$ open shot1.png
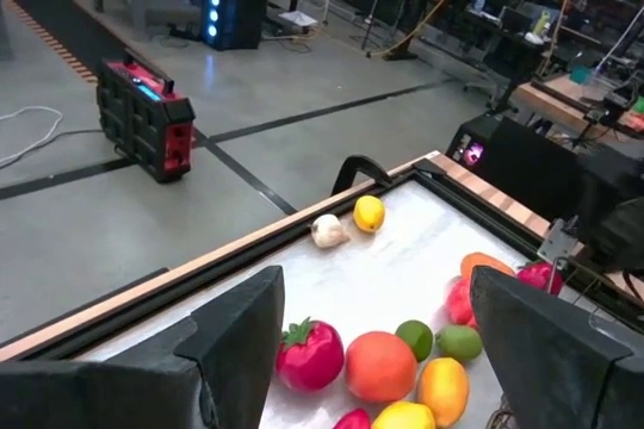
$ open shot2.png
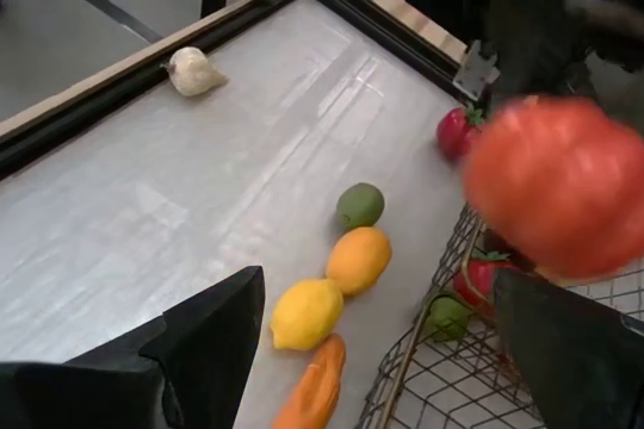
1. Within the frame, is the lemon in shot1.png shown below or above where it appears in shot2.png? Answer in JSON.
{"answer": "above"}
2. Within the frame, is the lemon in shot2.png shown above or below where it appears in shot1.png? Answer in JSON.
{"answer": "below"}
